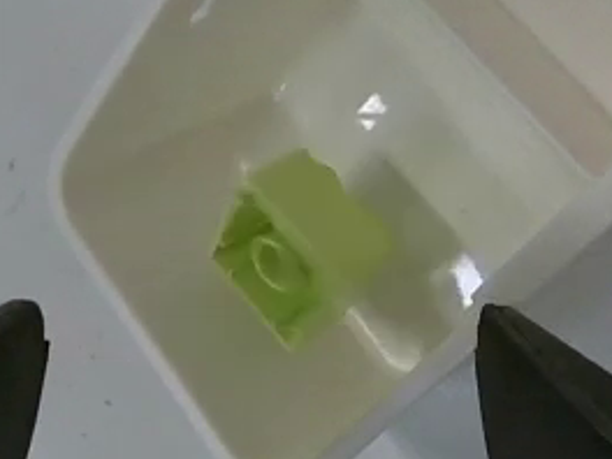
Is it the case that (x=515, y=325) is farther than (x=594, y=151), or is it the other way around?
(x=594, y=151)

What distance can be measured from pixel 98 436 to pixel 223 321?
0.391 feet

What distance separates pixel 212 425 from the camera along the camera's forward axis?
0.197 meters

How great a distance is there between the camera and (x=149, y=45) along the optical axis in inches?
7.67

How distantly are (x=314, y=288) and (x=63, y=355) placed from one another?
0.142 meters

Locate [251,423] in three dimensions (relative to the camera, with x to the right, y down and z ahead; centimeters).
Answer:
(-1.2, 4.2, 20.1)

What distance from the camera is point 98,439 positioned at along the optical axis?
31.3 cm

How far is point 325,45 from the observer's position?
231mm

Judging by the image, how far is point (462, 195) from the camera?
218mm

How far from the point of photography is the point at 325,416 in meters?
0.213

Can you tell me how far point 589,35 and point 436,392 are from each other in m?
0.096

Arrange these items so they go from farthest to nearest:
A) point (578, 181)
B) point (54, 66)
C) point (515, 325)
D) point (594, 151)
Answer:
point (54, 66)
point (578, 181)
point (594, 151)
point (515, 325)

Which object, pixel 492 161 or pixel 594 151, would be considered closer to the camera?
pixel 594 151

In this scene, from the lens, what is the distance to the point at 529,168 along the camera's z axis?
0.679ft

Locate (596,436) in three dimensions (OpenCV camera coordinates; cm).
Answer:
(2.9, 2.1, 9.1)

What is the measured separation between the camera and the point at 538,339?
125mm

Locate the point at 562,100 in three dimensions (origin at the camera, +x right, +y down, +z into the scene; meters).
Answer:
(0.052, -0.026, 0.186)

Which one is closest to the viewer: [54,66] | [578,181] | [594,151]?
[594,151]

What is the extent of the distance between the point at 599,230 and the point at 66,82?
0.204m

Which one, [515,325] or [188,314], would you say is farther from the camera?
[188,314]

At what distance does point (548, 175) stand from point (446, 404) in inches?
2.57

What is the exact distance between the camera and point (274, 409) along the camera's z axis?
207mm

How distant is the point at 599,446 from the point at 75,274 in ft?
0.795
